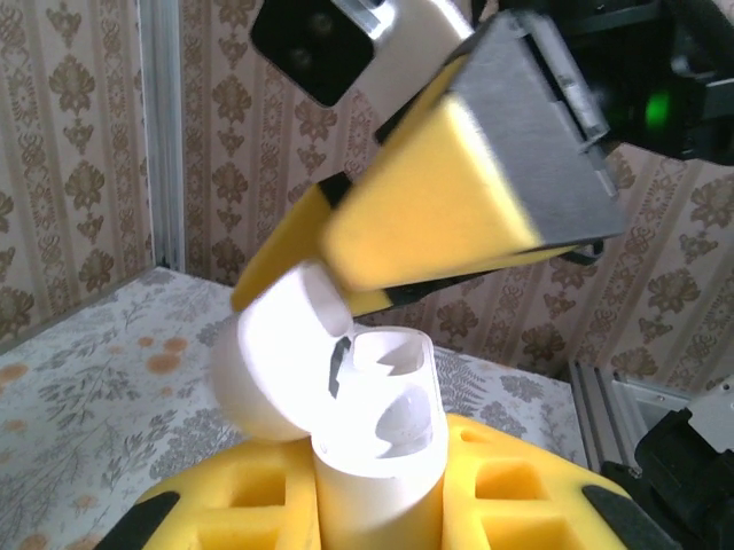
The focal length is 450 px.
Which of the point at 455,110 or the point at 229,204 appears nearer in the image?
the point at 455,110

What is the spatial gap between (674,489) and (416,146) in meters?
0.426

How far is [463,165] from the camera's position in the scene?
3.26 inches

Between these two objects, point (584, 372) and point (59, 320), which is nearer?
point (59, 320)

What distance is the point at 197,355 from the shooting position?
1.928 ft

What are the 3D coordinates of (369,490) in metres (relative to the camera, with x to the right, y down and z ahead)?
(0.000, 0.030, 0.061)

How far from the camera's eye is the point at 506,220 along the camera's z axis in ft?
0.275

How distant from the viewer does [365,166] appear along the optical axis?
2.237 ft

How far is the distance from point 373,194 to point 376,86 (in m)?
0.105

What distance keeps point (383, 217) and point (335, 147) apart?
62.7cm

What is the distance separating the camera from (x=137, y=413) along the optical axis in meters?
0.488

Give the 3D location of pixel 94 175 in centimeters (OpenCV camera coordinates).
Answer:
(-40.4, -14.6, 64.7)

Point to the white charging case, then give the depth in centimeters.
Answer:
(379,440), 6.9 centimeters

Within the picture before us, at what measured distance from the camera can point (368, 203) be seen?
0.282 ft

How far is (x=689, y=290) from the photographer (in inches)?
24.63

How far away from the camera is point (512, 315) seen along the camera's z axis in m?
0.711

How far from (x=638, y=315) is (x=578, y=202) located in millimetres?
667

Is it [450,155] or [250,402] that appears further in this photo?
[450,155]
